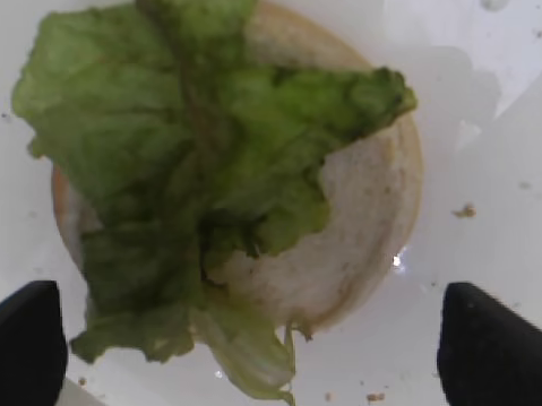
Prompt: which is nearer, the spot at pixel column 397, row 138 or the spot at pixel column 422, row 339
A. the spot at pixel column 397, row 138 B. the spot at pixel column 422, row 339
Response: A

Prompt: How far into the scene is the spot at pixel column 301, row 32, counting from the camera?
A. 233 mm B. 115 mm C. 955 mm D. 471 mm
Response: B

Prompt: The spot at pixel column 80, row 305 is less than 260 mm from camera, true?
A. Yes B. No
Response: A

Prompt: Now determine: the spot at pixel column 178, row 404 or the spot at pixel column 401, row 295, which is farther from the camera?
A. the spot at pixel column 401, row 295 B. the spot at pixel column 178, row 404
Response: B

